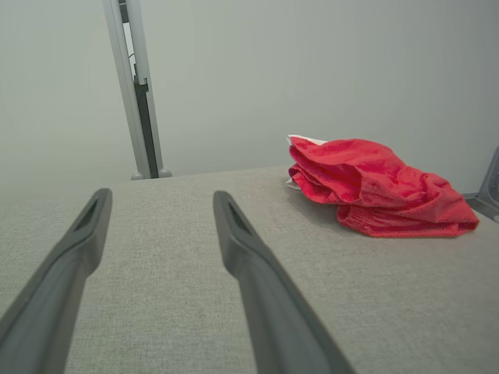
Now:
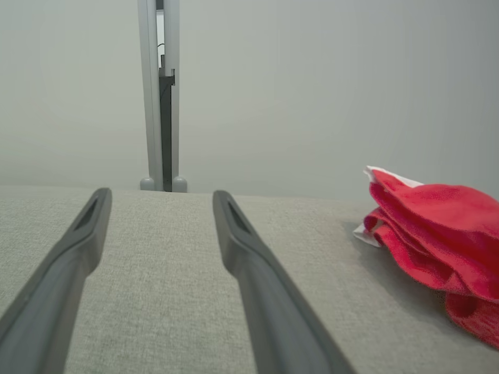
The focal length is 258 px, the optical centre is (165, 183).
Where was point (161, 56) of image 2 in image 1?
[133, 65]
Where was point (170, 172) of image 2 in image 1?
[156, 166]
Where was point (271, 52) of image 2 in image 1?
[224, 53]
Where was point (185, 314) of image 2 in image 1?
[169, 243]
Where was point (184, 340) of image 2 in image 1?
[169, 256]
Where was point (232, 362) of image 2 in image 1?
[199, 261]
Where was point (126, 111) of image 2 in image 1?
[110, 117]
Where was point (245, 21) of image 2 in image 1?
[199, 31]
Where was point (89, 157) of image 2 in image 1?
[82, 162]
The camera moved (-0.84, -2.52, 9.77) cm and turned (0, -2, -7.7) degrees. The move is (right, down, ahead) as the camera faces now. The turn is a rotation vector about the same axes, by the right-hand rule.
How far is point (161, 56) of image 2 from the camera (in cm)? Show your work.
In image 1: (133, 65)
Lens distortion: small
With the camera's turn undone = (133, 65) rotated by (0, 2, 7.7) degrees = (158, 63)
Disparity in y = 63 - 56 = 7 px, too small to triangulate
Estimated depth: about 56.1 cm
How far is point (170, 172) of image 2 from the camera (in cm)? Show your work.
In image 1: (156, 166)
Lens distortion: small
With the camera's turn undone = (156, 166) rotated by (0, 2, 7.7) degrees = (167, 166)
Disparity in y = 166 - 172 = -6 px, too small to triangulate
Estimated depth: about 68.5 cm
